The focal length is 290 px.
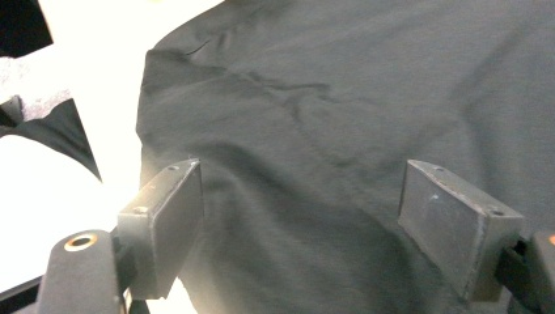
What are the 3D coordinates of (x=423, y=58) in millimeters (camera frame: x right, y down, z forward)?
(94, -63, 181)

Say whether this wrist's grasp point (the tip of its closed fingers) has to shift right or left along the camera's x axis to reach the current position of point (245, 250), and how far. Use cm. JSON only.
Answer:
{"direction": "left", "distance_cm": 2.4}

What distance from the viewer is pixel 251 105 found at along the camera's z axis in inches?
7.27

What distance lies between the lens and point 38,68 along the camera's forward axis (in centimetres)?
128.1

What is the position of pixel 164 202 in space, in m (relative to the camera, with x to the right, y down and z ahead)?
(-0.028, 0.011, 0.071)

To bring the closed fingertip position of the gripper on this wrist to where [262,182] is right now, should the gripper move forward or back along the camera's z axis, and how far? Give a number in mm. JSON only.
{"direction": "forward", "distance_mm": 40}

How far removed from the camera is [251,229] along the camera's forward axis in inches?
5.64

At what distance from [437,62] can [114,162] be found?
21.6 cm

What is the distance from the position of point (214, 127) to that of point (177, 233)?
109 millimetres

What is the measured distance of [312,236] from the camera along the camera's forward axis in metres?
0.139

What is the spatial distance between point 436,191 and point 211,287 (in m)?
0.109

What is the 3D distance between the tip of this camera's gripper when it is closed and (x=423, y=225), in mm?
47

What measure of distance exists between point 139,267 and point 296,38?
0.190 m

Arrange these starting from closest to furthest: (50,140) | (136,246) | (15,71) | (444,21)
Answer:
(136,246) → (444,21) → (50,140) → (15,71)

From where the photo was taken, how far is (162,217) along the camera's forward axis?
7.0cm

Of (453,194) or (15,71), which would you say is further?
(15,71)

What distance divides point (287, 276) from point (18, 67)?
1737 mm

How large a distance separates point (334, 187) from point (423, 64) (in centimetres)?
10.1

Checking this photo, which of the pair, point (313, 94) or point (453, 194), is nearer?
point (453, 194)

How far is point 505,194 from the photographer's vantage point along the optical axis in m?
0.136

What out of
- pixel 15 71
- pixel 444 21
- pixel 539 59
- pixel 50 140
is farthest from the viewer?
pixel 15 71

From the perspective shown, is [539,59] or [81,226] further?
[81,226]

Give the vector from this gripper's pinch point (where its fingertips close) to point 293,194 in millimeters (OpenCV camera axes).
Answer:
(0, 13, 37)

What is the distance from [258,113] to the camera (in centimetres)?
18.0

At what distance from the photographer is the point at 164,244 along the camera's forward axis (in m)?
0.071

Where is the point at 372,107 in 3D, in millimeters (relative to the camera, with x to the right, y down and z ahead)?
(57, -29, 169)

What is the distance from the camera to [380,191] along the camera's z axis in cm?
14.6
